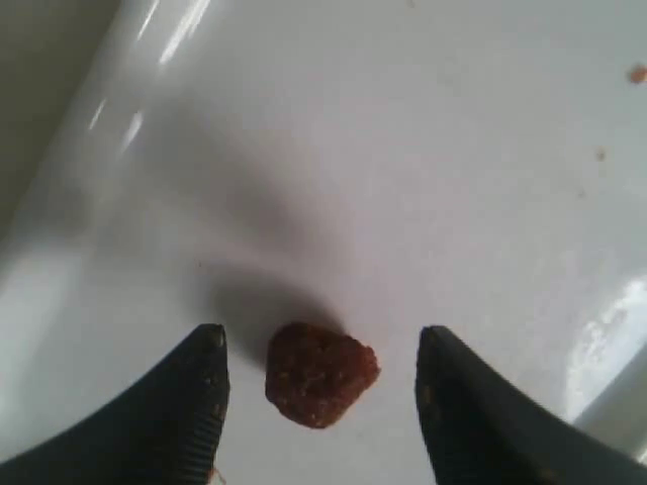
Would the hand remain short of the tray at pixel 404,152 following a 0.7 inches forward move along its axis? Yes or no?

yes

As the gripper's camera sees it, which way, up or down, to aim at the tray at pixel 404,152? Tell me briefly.

Should be up.

